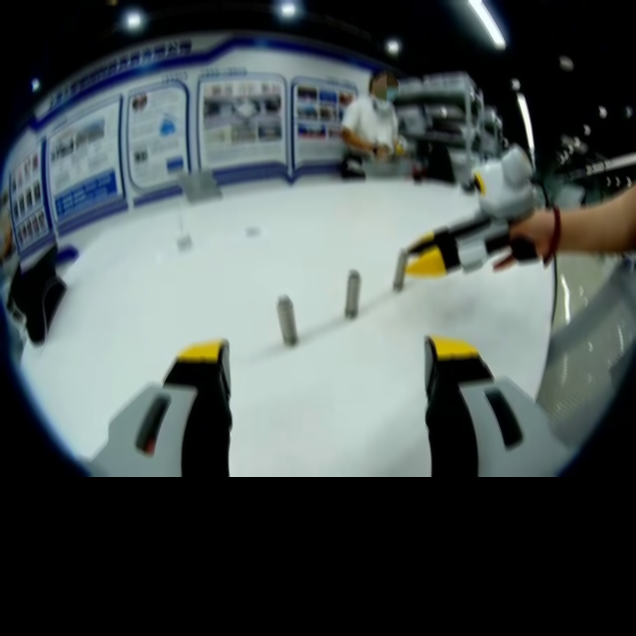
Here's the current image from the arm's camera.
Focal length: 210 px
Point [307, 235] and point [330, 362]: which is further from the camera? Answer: Point [307, 235], by depth.
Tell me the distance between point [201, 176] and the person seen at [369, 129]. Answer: About 1.33 m, straight-line.
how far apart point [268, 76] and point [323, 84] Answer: About 0.71 m apart.
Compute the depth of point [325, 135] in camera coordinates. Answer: It's roughly 2.33 m from the lens.
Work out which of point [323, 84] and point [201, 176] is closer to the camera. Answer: It looks like point [201, 176] is nearer.
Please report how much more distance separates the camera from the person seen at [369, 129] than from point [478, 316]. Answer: 1.24 m farther.
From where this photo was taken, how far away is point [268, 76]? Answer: Looks like 1.67 m.
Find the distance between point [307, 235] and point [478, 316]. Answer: Best guess: 0.38 m.
